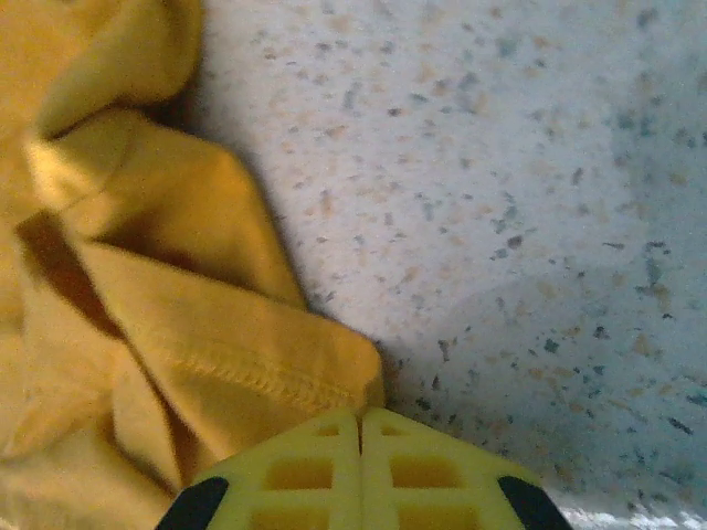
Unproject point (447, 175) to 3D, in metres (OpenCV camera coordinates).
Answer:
(0.018, -0.018, 0.083)

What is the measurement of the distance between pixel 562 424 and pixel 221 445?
0.073 metres

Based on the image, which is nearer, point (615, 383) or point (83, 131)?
point (615, 383)

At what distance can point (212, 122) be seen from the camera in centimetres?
11.9

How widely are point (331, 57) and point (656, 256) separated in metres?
0.073

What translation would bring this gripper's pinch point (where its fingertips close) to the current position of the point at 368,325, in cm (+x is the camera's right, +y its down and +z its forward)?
(0.2, -2.1, 1.0)

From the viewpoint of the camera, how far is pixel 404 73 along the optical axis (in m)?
0.084

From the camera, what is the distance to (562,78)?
0.225 feet

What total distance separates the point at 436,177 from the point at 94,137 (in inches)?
3.03

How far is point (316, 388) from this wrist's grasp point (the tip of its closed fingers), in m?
0.014

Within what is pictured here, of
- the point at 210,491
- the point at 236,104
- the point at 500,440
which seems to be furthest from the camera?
the point at 236,104

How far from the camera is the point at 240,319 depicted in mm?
102

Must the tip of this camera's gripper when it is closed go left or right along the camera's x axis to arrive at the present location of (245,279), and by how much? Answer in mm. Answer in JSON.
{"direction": "left", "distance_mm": 30}

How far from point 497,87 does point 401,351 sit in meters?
0.058

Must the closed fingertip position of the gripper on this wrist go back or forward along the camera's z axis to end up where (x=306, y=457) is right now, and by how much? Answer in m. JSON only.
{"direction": "back", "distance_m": 0.022}

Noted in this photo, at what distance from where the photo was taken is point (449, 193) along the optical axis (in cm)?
8.4

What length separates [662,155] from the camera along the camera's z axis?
0.063m

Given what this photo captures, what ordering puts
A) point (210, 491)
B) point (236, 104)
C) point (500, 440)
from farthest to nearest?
point (236, 104)
point (500, 440)
point (210, 491)

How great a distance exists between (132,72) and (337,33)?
1.99 inches

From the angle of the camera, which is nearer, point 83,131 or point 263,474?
point 263,474

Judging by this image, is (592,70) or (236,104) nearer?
(592,70)

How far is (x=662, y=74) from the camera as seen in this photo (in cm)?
6.1

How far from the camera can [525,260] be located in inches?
3.09

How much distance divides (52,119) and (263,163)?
0.150 ft

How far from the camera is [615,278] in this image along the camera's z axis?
0.231 feet

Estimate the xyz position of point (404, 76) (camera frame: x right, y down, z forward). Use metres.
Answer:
(0.010, -0.038, 0.084)

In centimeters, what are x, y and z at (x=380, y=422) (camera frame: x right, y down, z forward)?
(0.5, 2.9, 8.2)
